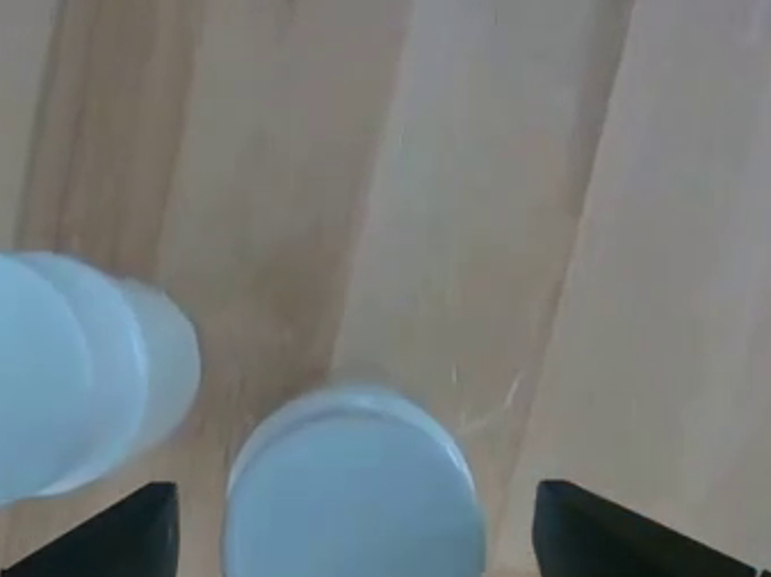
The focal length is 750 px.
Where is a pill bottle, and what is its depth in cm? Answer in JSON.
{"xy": [354, 530], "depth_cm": 10.0}
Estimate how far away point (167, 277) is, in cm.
16.9
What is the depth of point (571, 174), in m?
0.16
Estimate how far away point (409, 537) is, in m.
0.10
